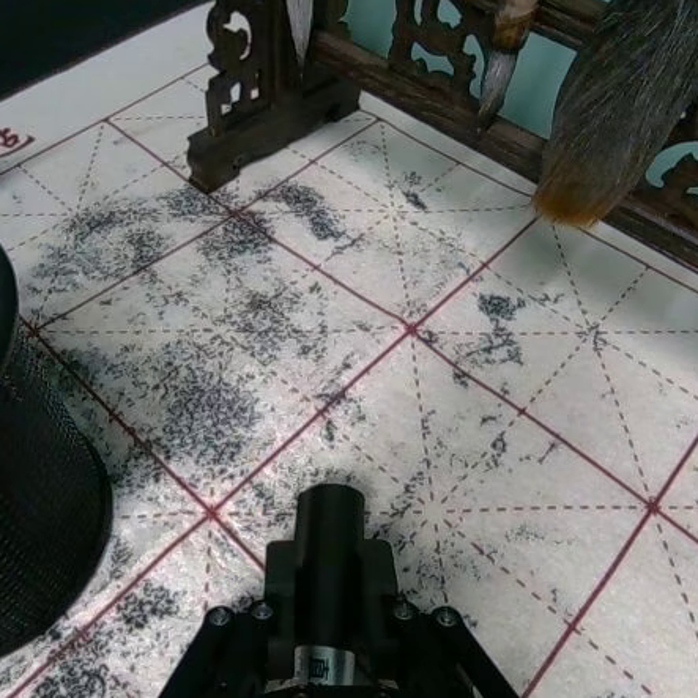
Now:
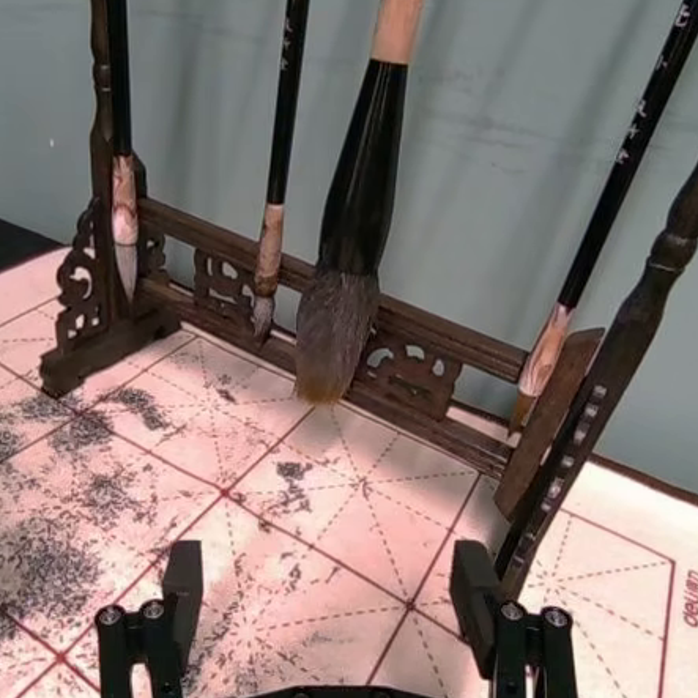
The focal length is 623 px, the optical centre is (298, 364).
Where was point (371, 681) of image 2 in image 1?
[594, 598]
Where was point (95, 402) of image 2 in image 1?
[252, 200]
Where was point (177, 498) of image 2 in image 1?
[351, 331]
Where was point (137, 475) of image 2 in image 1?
[303, 296]
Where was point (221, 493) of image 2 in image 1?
[406, 330]
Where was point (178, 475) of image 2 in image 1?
[353, 300]
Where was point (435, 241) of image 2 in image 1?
out of view
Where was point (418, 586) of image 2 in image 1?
[665, 482]
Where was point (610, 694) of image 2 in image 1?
out of view
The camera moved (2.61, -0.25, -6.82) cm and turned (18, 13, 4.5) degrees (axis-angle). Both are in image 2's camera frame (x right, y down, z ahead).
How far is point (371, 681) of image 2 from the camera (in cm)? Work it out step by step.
In image 1: (594, 598)
Lens distortion: small
With the camera's turn undone = (594, 598) rotated by (-18, -13, -4.5) degrees = (496, 803)
Disparity in x = 496 - 371 = 125 px
Pixels from centre = 496 - 298 = 198 px
Depth = (focal length * move right - pixels from centre * move ahead) / disparity = (623 * 2.61 - 198 * (-6.82)) / 125 = (1626.03 - (-1350.36)) / 125 = 2976.39 / 125 = 23.8 cm
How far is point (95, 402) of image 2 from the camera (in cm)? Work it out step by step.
In image 1: (252, 200)
Lens distortion: small
With the camera's turn undone = (252, 200) rotated by (-18, -13, -4.5) degrees = (102, 407)
Disparity in x = 102 - 95 = 7 px, too small to triangulate
Estimated depth: about 34.1 cm
